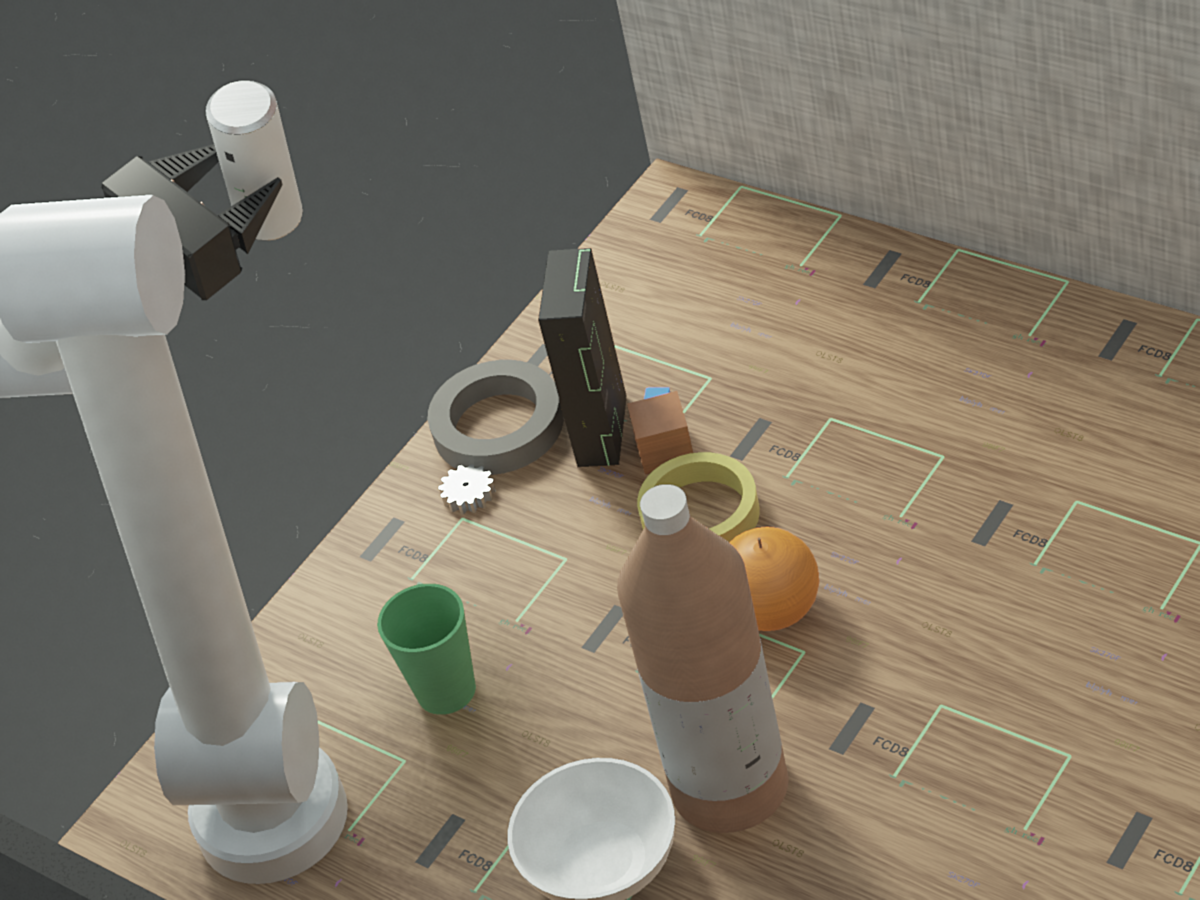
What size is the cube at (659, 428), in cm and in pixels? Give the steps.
Actual size ≈ 5.5 cm
Edge pixels: (652, 397), (668, 460)
Size in the image = √((668 - 652)² + (460 - 397)²) = 65 px
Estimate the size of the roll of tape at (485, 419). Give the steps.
Actual size ≈ 11.2 cm
Edge pixels: (431, 434), (558, 400)
Size in the image = √((558 - 431)² + (434 - 400)²) = 131 px
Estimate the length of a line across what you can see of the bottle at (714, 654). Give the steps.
Actual size ≈ 8.6 cm
Edge pixels: (638, 671), (761, 645)
Size in the image = √((761 - 638)² + (671 - 645)²) = 126 px
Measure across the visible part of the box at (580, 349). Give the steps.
Actual size ≈ 19.0 cm
Edge pixels: (556, 250), (608, 465)
Size in the image = √((608 - 556)² + (465 - 250)²) = 221 px
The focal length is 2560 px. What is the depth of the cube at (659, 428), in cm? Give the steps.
Depth = focal length × actual size / size in the image = 2560 × 5.5 / 65 = 216.6 cm
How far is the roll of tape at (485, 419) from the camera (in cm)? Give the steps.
Depth = focal length × actual size / size in the image = 2560 × 11.2 / 131 = 218.9 cm
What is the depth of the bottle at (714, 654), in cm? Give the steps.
Depth = focal length × actual size / size in the image = 2560 × 8.6 / 126 = 174.7 cm
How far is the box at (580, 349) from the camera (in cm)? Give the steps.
Depth = focal length × actual size / size in the image = 2560 × 19.0 / 221 = 220.1 cm
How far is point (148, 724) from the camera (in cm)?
313.6
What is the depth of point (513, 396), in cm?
221.5
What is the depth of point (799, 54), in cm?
219.8
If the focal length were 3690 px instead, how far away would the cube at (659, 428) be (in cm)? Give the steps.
Depth = focal length × actual size / size in the image = 3690 × 5.5 / 65 = 312.2 cm
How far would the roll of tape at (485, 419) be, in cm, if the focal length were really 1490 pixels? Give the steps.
Depth = focal length × actual size / size in the image = 1490 × 11.2 / 131 = 127.4 cm
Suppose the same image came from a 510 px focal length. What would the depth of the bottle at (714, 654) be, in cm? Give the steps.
Depth = focal length × actual size / size in the image = 510 × 8.6 / 126 = 34.8 cm
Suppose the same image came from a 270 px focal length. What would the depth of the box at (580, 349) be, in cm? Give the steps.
Depth = focal length × actual size / size in the image = 270 × 19.0 / 221 = 23.2 cm
